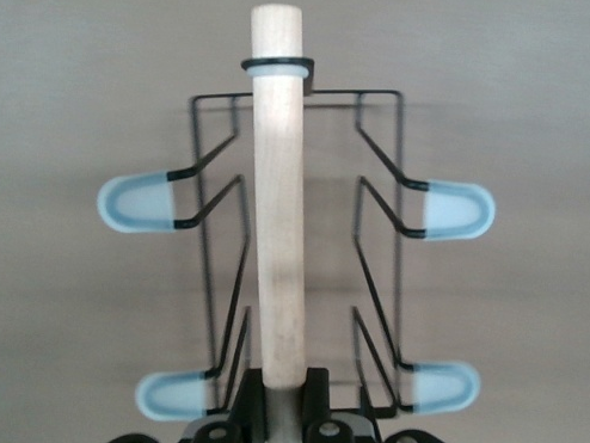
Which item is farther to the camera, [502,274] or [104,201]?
[502,274]

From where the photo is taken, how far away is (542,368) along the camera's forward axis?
1.248ft

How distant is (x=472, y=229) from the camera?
15.7 cm

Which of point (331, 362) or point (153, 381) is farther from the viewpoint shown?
point (331, 362)

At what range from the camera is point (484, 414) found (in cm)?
39.4

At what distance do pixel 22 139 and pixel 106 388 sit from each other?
22.2cm

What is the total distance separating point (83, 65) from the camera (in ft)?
1.146

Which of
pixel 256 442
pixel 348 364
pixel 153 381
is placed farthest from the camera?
pixel 348 364

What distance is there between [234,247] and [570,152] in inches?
10.58

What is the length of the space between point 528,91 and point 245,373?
29.5cm

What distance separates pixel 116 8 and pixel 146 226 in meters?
0.247

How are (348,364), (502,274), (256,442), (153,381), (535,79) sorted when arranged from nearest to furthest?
(256,442), (153,381), (535,79), (502,274), (348,364)

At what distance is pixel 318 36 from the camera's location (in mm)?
332

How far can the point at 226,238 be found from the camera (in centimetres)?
37.4

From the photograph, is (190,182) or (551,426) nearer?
(190,182)

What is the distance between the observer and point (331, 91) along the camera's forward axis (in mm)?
340

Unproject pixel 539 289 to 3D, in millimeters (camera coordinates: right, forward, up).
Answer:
(198, 365, -55)

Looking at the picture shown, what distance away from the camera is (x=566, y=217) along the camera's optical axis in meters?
0.350

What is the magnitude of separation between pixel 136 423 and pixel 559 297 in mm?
380

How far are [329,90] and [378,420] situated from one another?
27.9 cm

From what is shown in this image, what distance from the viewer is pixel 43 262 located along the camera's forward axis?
1.278ft

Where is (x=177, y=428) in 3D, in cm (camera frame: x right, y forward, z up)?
(-10.5, 41.7, -18.5)

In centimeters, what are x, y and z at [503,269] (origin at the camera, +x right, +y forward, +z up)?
(16.7, 36.3, -3.8)
